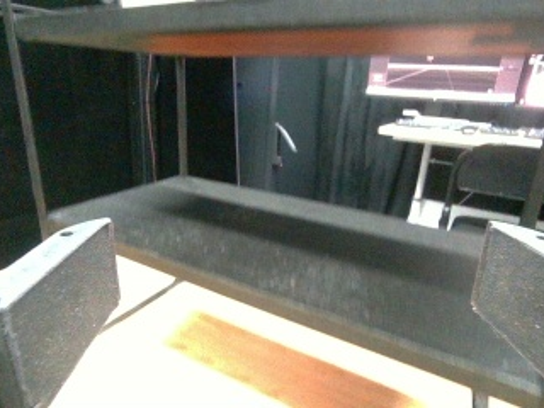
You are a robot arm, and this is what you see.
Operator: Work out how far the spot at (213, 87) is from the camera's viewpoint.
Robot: 1.56 meters
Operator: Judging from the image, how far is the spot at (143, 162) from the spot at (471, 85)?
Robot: 1.57 meters
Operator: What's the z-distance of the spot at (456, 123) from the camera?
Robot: 1.78 meters
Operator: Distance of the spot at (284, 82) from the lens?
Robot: 1.88 meters
